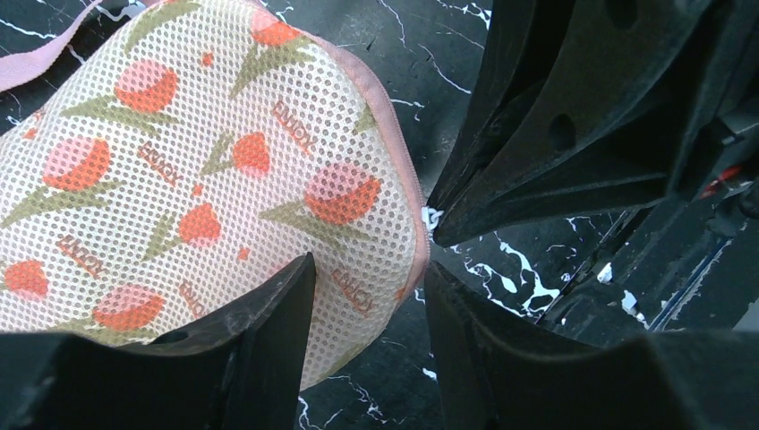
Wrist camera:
**Question:** From the camera's view, which side of the gripper, left or right, is the same side the pink strap at (22,66) is on? Return JSON.
**Answer:** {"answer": "left"}

**Question:** Suppose a check flags an error unless the pink strap at (22,66) sits left of the gripper from the camera's view. Would the check pass? Return JSON.
**Answer:** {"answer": "yes"}

